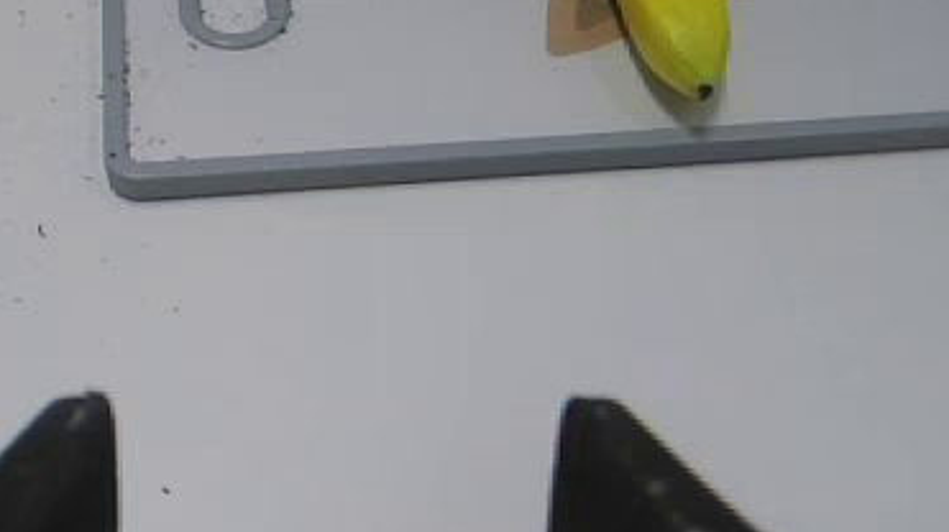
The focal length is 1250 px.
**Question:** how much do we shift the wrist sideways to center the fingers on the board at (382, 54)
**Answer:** 0.8 in to the right

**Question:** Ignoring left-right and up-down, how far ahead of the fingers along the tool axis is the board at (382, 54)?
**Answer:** roughly 12.9 in

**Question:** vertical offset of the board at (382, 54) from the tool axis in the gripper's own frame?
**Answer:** 1.9 in down

